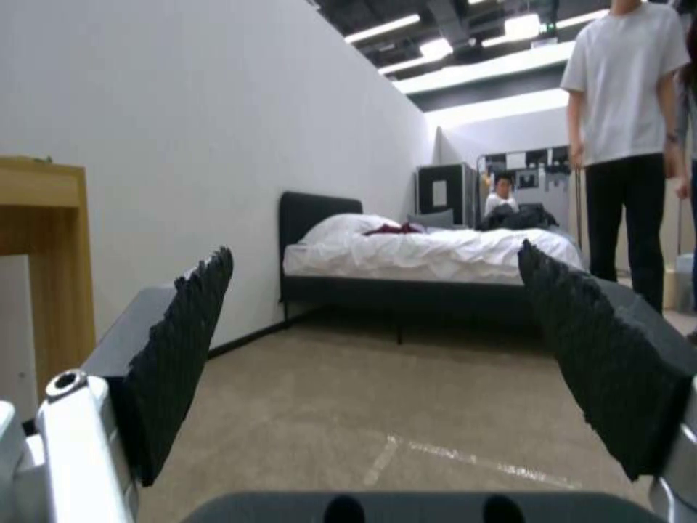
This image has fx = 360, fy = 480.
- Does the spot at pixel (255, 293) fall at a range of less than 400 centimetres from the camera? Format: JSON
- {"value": true}
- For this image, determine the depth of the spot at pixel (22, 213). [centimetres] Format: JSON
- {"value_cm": 130.6}
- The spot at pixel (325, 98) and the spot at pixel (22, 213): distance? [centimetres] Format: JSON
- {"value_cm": 254.8}
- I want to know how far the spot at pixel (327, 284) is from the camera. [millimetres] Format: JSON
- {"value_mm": 2618}
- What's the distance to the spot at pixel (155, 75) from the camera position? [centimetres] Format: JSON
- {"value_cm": 186.4}
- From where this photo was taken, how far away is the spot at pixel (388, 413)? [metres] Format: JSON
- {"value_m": 1.489}
